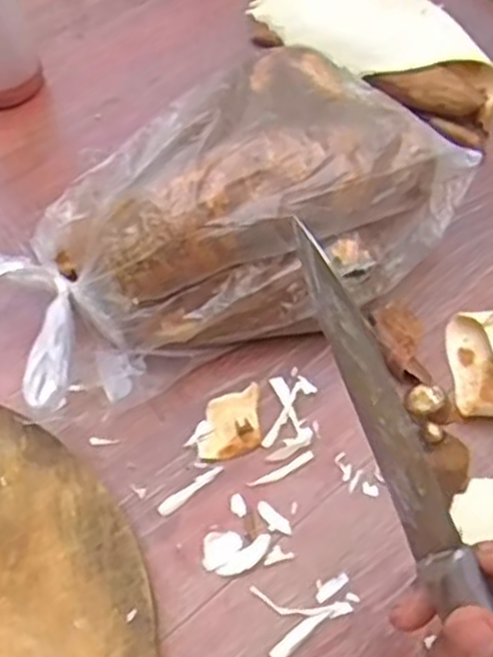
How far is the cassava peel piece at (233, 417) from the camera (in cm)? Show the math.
Edges: (257, 383), (200, 459)
Actual size: about 4.3 cm
Size in pixels = sqrt((257 - 200)^2 + (459 - 383)^2) = 95 px
Focal length: about 800 px
Distance from the camera = focal length * actual size / size in pixels = 800 * 4.3 / 95 = 36.2 cm
